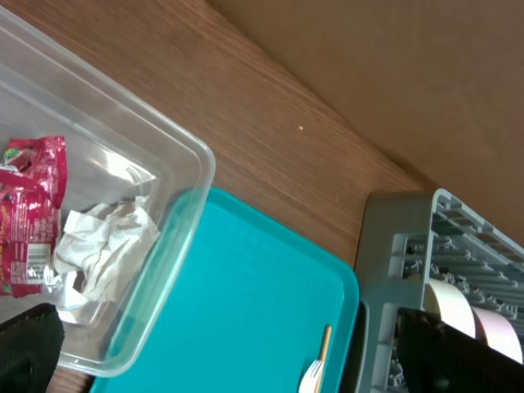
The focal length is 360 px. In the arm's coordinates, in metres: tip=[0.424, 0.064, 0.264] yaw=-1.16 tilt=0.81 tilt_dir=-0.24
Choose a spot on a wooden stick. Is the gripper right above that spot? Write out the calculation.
Wooden stick: at (329, 329)
Where the gripper would land: (75, 273)
Offset right in the image ≈ 0.322 m
Offset up in the image ≈ -0.080 m
Image right, in the arm's axes = (cos(yaw), sin(yaw)) = (cos(-1.16), sin(-1.16)) = (0.399, -0.917)
Image up, in the arm's axes = (-sin(yaw), cos(yaw)) = (0.917, 0.399)
Move = offset right * image right + offset up * image up = 0.322 * (0.399, -0.917) + (-0.080) * (0.917, 0.399) = (0.055, -0.327) m
Goal = tip + move = (0.424, 0.064) + (0.055, -0.327) = (0.479, -0.263) m
Distance to move = sqrt(0.055^2 + (-0.327)^2) = 0.332 m
Lined up (within 0.02 m)? 0.332 >= 0.02, so no
